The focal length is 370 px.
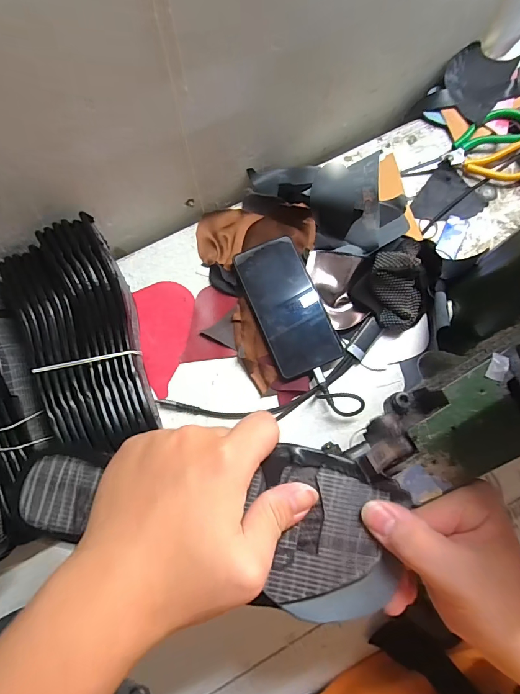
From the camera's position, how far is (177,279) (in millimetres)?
458

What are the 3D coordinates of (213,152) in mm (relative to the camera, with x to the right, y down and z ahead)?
(-54, -228, 428)

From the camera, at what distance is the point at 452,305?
1.306ft

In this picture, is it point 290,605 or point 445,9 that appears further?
point 445,9

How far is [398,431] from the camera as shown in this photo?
236 millimetres

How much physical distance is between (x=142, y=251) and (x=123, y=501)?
353mm

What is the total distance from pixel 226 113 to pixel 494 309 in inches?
13.36

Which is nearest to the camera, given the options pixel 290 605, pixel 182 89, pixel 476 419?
pixel 290 605

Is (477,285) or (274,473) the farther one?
(477,285)

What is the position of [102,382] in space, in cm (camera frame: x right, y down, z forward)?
(-15.8, 3.6, 36.6)

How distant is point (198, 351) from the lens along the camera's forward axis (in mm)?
433

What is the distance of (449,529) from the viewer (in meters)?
0.212

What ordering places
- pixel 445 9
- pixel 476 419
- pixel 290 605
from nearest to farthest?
pixel 290 605 → pixel 476 419 → pixel 445 9

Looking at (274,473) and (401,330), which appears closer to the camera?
(274,473)

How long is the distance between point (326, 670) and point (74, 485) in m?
0.317

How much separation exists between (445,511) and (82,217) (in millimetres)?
405

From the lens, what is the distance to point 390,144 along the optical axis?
51.0 centimetres

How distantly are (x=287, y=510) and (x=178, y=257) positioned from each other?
354mm

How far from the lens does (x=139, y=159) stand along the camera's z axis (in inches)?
15.15

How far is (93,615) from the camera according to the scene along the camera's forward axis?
158mm

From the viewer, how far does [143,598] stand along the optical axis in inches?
6.40

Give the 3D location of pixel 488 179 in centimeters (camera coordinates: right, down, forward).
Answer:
(30.8, -22.6, 49.3)

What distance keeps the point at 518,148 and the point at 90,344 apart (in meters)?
0.590
